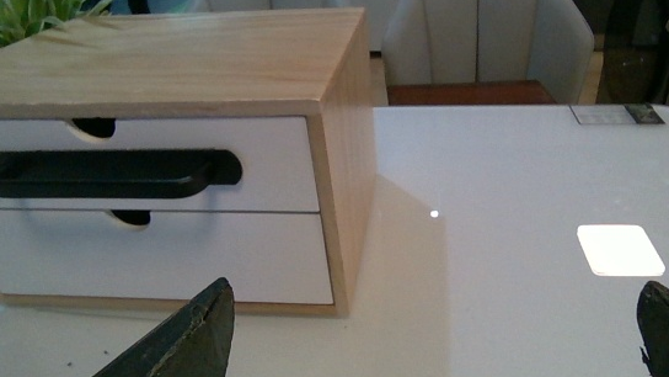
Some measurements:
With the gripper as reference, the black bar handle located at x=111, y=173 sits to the left.
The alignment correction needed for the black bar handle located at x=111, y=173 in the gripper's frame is 21.1 centimeters to the left and 9.6 centimeters down.
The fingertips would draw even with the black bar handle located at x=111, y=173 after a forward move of 22.9 centimeters.
